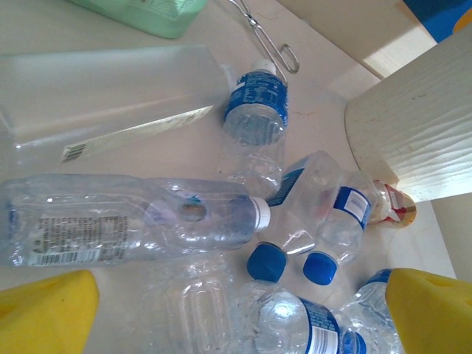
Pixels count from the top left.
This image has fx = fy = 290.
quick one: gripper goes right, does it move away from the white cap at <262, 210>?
nope
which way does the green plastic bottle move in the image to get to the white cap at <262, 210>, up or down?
down
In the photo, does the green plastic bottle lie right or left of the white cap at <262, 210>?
left
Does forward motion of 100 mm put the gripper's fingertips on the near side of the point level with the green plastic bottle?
yep
